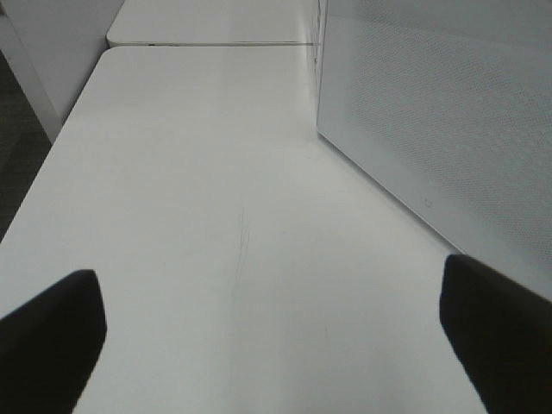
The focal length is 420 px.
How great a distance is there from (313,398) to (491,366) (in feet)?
0.91

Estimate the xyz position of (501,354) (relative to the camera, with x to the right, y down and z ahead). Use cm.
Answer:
(5.0, 3.7, 9.5)

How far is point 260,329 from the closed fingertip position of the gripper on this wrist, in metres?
0.28

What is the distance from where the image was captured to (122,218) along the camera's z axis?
474mm

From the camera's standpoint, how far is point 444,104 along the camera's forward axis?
0.36m

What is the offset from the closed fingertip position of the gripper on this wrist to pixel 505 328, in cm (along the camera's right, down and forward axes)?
(5.0, -0.1, -2.8)

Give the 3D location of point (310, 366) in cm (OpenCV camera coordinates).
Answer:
(3.0, 15.1, 36.1)

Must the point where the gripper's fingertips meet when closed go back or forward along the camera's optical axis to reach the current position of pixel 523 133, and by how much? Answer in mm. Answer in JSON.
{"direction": "forward", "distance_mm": 191}

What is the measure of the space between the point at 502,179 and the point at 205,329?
0.28 metres

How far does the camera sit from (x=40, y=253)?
445 mm

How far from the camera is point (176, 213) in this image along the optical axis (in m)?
0.48

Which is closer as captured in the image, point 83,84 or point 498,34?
point 498,34

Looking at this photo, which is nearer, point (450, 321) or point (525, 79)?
point (450, 321)

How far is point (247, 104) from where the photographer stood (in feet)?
2.00

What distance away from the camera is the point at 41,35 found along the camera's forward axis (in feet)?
1.80

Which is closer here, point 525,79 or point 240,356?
point 525,79

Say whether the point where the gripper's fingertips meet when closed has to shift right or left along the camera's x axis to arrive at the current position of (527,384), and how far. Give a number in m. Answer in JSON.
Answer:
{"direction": "right", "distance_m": 0.051}

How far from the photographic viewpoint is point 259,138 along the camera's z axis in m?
0.56

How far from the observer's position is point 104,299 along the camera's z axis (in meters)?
0.41

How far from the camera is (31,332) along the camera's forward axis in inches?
3.46

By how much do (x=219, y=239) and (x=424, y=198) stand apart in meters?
0.22

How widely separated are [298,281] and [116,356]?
0.573 ft

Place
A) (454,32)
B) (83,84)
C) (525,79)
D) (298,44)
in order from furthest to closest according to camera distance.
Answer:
(298,44), (83,84), (454,32), (525,79)

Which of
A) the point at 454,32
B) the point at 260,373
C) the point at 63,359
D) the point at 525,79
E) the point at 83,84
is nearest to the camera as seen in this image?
the point at 63,359

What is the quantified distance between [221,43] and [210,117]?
19.8 cm

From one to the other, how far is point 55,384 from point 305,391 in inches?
11.36

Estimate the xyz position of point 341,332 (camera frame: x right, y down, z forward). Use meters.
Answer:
(0.059, 0.128, 0.381)
